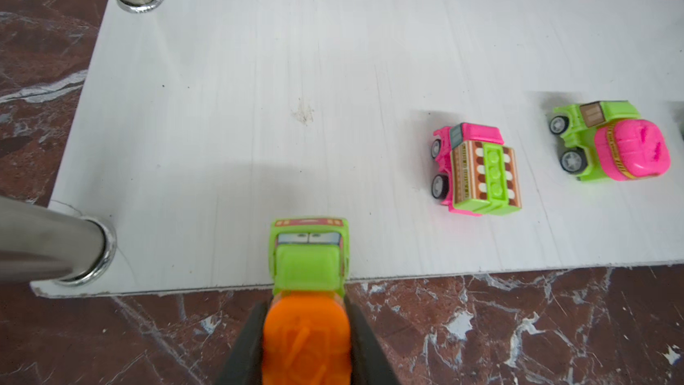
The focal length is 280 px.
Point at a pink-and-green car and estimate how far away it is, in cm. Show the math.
Pixel: (615, 144)
Edges: (604, 101), (614, 179)
Apparent size = sqrt((614 - 604)**2 + (179 - 101)**2) = 79 px
Real size ~ 4.1 cm
Depth = focal length * real size / apparent size = 280 * 4.1 / 79 = 14.5 cm
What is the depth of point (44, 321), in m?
0.18
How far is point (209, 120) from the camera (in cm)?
16.2
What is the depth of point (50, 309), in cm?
17.9
